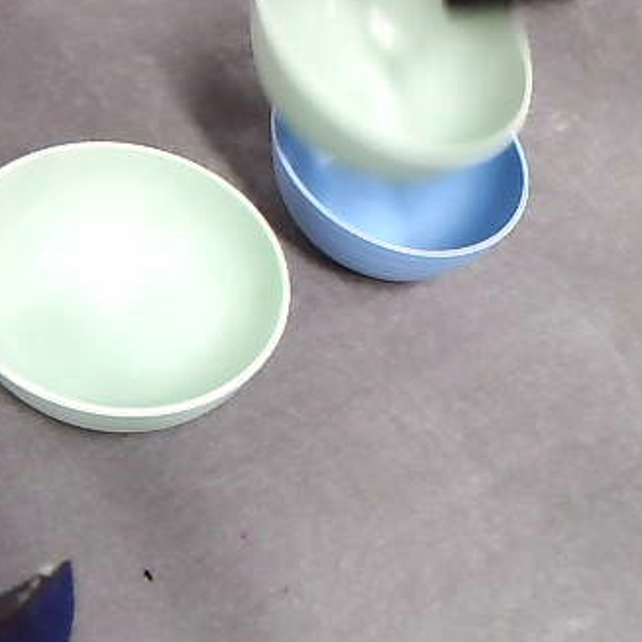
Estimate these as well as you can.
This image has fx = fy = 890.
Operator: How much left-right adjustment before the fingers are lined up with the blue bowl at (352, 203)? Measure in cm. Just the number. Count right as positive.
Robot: -1.4
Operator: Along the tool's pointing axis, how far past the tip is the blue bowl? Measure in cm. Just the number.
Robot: 38.4
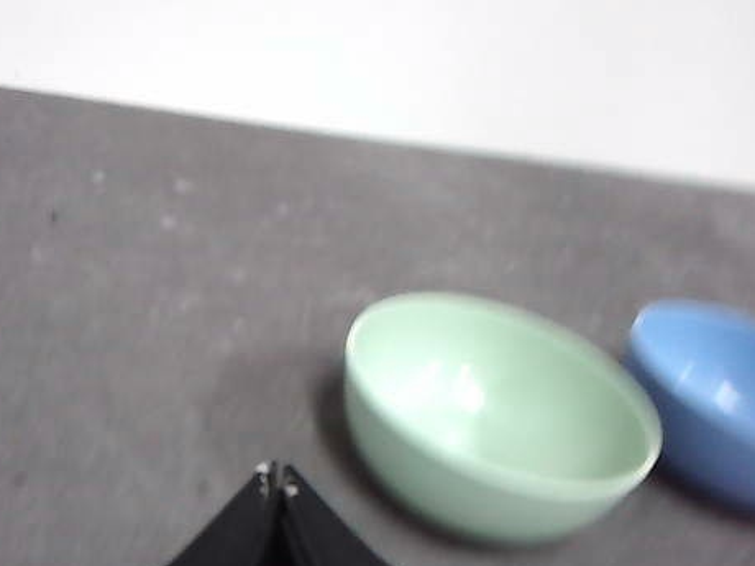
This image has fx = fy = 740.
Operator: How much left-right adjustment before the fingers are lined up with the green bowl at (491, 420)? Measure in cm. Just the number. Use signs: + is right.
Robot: 10.8
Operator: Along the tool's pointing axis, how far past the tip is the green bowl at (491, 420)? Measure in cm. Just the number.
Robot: 22.1
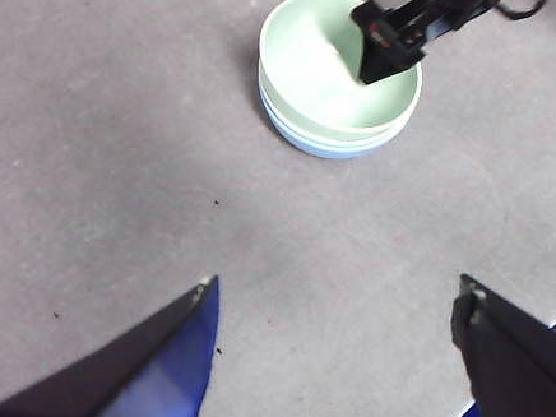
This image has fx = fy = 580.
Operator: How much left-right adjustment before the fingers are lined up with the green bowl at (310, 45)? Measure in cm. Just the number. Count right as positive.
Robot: -2.5
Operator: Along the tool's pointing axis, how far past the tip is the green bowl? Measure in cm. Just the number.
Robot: 40.3
